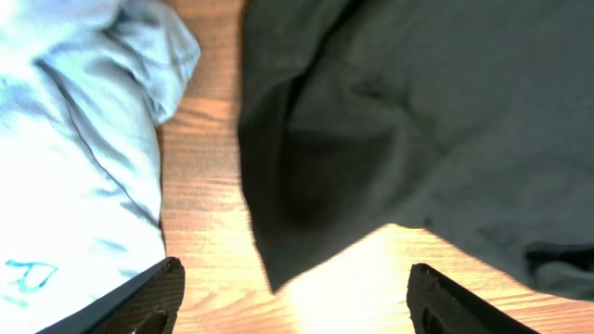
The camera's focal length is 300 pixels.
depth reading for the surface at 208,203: 0.207 metres
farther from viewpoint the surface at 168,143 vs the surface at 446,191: The surface at 446,191
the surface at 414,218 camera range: 0.226 metres
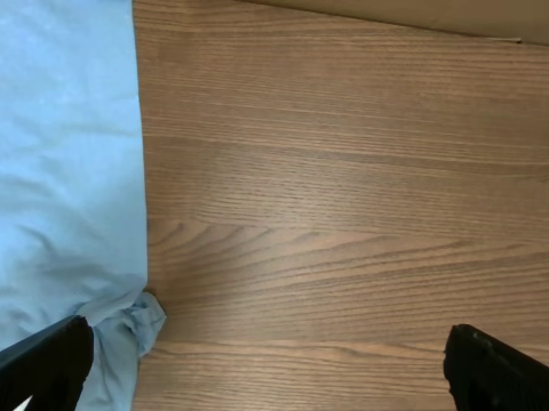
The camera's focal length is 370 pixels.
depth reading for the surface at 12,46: 0.363 metres
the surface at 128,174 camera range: 0.383 metres
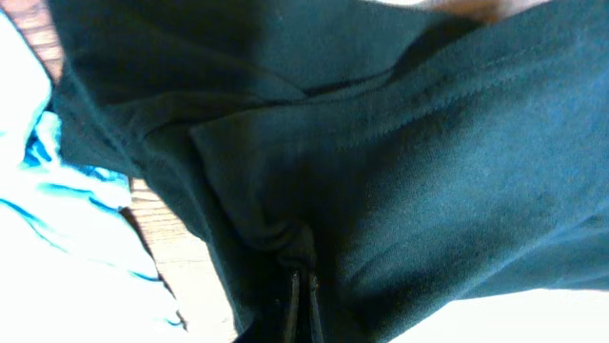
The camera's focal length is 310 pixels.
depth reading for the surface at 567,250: 0.221 metres
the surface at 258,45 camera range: 0.130 metres
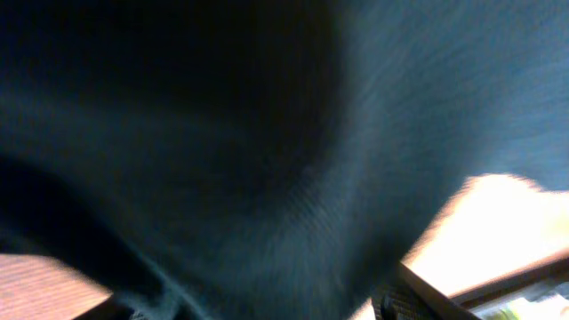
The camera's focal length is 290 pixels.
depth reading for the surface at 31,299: 0.093 metres
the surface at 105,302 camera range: 0.059 metres
